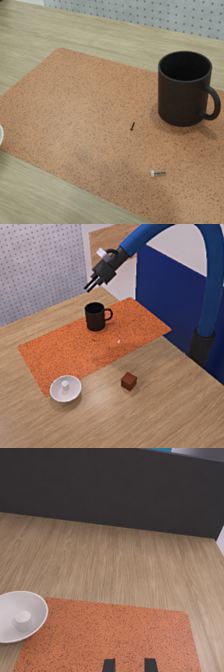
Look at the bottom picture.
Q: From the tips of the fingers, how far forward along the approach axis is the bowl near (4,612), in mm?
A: 314 millimetres
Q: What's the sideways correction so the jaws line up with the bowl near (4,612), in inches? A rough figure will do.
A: left by 9 inches
